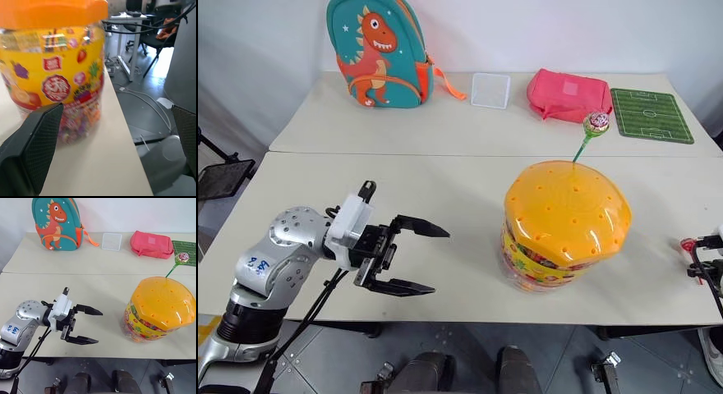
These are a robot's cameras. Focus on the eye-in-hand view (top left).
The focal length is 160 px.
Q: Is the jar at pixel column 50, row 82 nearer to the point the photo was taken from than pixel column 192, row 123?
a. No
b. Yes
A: a
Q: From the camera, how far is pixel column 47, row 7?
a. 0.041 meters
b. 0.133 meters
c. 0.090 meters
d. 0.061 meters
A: b
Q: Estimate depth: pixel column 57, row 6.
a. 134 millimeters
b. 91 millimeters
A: a
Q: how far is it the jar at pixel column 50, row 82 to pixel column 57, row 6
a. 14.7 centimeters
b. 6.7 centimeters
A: b
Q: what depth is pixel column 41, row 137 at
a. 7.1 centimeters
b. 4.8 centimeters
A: a
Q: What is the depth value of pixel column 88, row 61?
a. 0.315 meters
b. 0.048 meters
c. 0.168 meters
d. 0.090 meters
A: c
